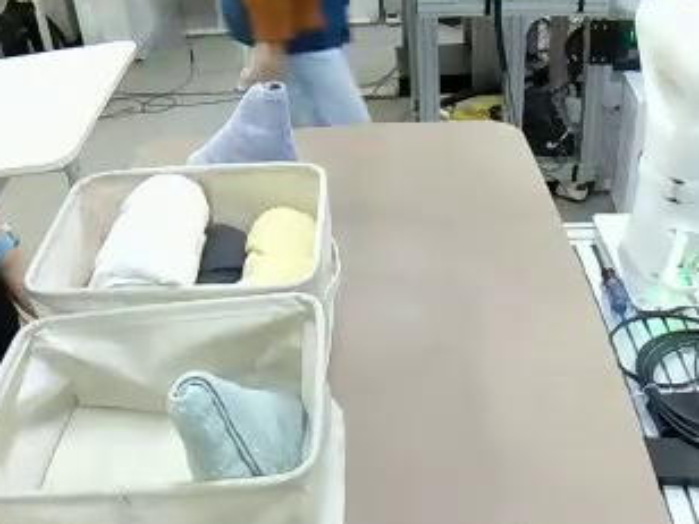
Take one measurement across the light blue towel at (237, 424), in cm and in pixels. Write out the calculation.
True span ≈ 6.4 cm
Edge pixels: (237, 384), (237, 477)
Span in pixels = 477 - 384 = 93 px
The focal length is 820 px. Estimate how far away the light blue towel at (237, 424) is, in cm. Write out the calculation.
Depth = focal length * true span / span in pixels = 820 * 6.4 / 93 = 56.4 cm
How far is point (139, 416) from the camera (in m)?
0.786
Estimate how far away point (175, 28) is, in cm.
414.7
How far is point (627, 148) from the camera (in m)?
2.314
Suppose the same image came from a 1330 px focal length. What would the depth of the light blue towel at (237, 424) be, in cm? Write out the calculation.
Depth = focal length * true span / span in pixels = 1330 * 6.4 / 93 = 91.5 cm
